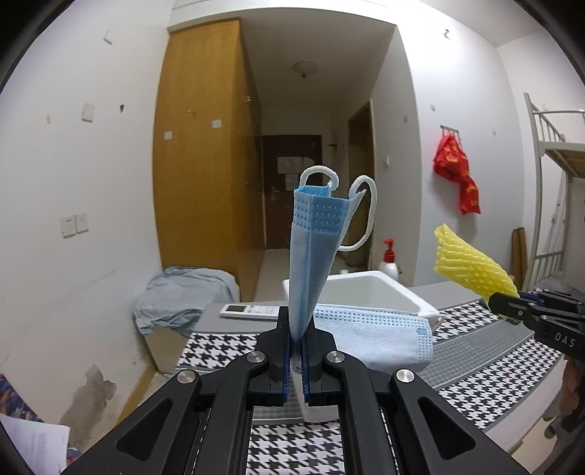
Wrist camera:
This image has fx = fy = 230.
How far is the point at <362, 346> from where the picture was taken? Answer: It's roughly 115mm from the lens.
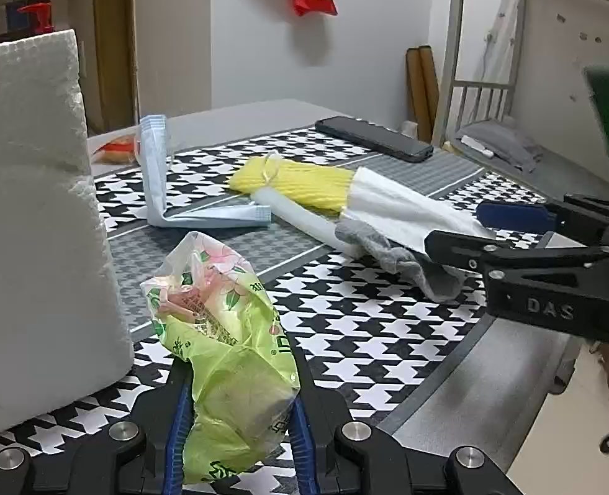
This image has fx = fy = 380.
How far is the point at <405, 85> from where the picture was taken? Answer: It's roughly 2218mm from the lens.
